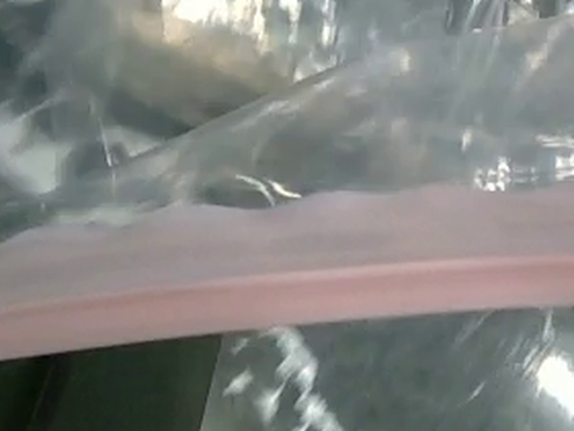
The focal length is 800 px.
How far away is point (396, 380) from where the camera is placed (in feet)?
0.663

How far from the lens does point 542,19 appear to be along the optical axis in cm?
18.8

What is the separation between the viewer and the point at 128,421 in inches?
4.15

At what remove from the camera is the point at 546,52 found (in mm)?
189

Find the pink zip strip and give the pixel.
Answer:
(390, 259)

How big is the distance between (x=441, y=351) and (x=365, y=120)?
0.213ft

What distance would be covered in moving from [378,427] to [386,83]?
0.086 m

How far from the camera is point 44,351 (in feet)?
0.296

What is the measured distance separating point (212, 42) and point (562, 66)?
0.281 feet

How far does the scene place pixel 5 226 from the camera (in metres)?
0.169

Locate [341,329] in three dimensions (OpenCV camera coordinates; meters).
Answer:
(0.013, 0.027, 0.195)

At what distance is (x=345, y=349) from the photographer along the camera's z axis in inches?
7.75

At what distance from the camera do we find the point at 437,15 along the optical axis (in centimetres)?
18.5

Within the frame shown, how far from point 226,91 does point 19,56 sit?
0.133 ft

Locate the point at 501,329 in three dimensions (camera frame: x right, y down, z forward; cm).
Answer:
(5.6, 3.0, 20.8)
